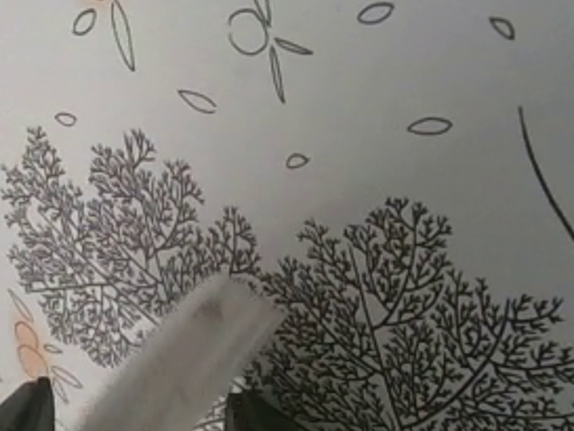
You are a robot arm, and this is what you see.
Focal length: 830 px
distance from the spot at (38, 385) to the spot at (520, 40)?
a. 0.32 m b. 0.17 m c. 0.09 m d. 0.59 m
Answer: c
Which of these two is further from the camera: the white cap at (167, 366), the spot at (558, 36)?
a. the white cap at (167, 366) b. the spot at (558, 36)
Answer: a
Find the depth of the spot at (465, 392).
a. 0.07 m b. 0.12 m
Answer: b
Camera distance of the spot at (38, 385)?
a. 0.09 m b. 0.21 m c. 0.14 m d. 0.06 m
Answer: c
